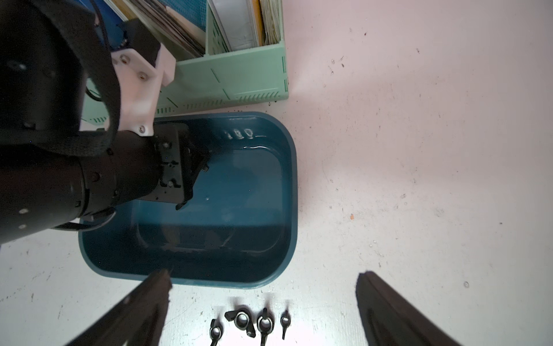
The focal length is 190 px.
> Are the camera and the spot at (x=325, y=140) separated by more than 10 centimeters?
Yes.
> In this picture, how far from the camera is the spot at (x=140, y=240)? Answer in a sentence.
Seen from the camera, the spot at (x=140, y=240) lies at a depth of 27.2 centimeters.
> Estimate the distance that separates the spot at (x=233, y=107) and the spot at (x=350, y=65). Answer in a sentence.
The spot at (x=233, y=107) and the spot at (x=350, y=65) are 18.0 centimeters apart.
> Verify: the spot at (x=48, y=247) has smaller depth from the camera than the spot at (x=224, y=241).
No.
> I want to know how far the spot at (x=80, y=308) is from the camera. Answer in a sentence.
The distance from the camera to the spot at (x=80, y=308) comes out to 27.1 centimeters.
